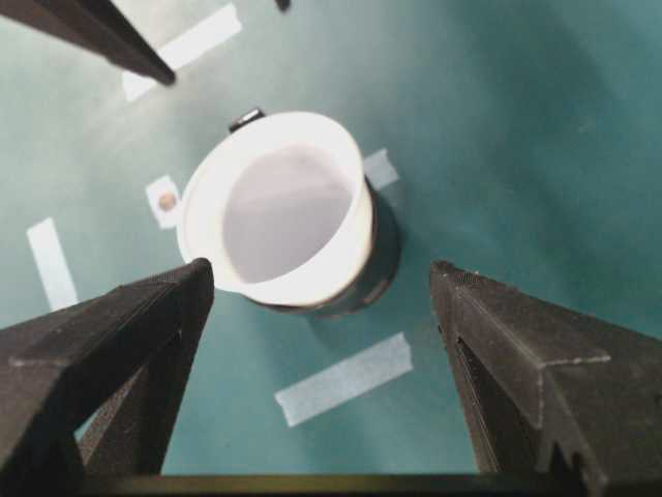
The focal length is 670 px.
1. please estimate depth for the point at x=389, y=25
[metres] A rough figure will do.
Approx. 0.36 m
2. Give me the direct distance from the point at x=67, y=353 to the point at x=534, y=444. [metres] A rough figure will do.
Approx. 0.08 m
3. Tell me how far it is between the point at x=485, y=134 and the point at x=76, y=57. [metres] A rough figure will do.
Approx. 0.25 m
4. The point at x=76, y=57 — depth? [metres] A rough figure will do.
Approx. 0.41 m
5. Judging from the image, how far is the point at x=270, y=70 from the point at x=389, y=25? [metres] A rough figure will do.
Approx. 0.07 m
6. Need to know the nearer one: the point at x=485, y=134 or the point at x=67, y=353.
The point at x=67, y=353
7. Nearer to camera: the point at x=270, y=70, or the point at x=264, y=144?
The point at x=264, y=144
